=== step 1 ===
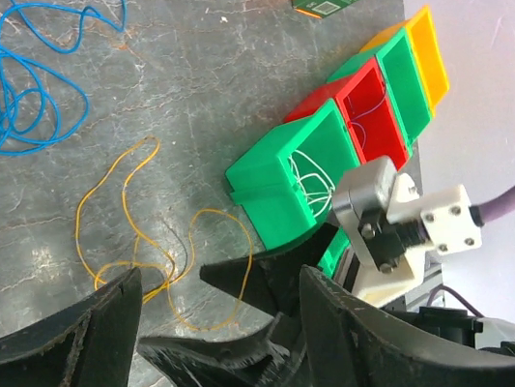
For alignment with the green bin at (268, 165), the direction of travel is right.
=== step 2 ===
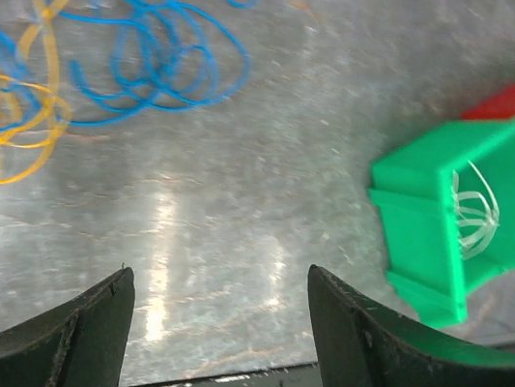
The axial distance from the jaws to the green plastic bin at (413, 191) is 13.3 centimetres.
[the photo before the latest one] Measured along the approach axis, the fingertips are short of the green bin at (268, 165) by 17.1 centimetres.
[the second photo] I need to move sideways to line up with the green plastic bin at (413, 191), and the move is 15.1 centimetres to the right.
